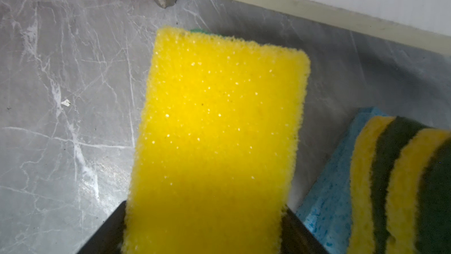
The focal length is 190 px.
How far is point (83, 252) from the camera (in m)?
0.066
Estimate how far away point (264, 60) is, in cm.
8.2
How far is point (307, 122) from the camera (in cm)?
16.7
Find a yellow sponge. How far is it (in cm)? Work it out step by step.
Position in the image: (216, 147)
Opposite edges: (136, 150), (292, 175)
Apparent size = √((292 - 136)² + (175 - 150)²) = 158 px
Real size ≈ 6.7 cm
Distance = focal length × real size / apparent size = 190 × 6.7 / 158 = 8.1 cm
